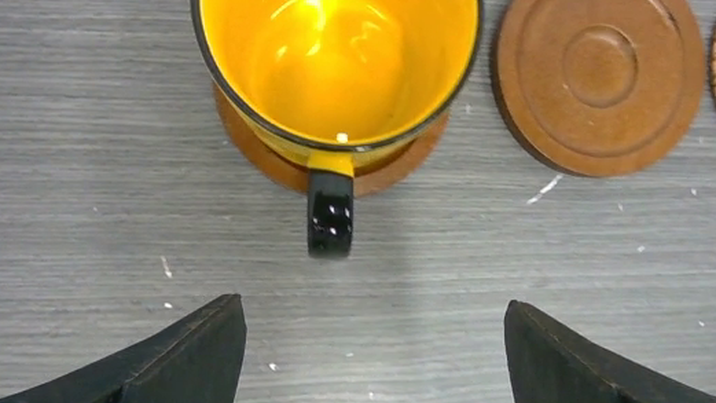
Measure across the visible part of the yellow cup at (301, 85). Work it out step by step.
Actual span ≈ 7.5 cm
Edge pixels: (212, 85), (462, 85)
Apparent span = 462 − 212 = 250 px
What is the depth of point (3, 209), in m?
0.23
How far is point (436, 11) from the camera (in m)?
0.20
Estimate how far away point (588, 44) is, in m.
0.26
